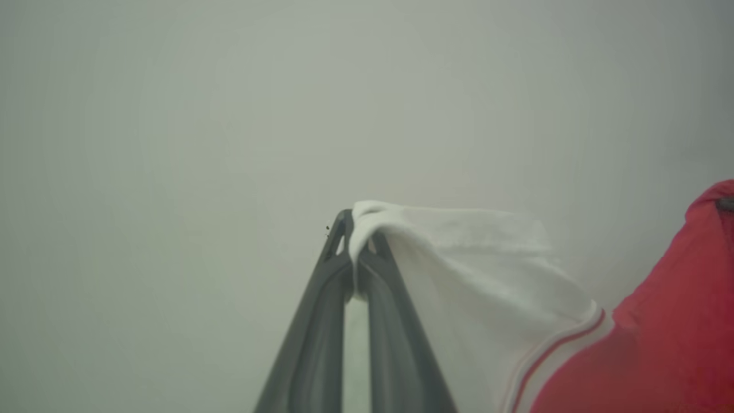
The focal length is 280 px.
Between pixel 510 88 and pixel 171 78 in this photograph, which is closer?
pixel 171 78

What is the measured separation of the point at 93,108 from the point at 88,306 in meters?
0.25

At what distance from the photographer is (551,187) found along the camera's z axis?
417 millimetres

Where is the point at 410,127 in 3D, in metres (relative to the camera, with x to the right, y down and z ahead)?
(0.059, -0.095, 0.383)

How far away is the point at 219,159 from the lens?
347 millimetres

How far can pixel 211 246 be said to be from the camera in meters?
0.34

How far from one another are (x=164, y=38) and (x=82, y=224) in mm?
254

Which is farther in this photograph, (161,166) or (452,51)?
(452,51)

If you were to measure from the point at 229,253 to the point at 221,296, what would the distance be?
56mm

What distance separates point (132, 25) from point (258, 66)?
16.4 centimetres

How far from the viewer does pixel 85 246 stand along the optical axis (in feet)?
1.08

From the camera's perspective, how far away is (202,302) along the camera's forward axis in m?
0.35

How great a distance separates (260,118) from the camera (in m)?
0.35

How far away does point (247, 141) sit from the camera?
35.2 cm

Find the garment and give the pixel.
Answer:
(476, 264)

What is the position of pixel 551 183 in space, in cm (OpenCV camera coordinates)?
(27.7, -2.1, 41.6)

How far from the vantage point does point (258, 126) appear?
353 millimetres

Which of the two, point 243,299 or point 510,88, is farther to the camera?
point 510,88
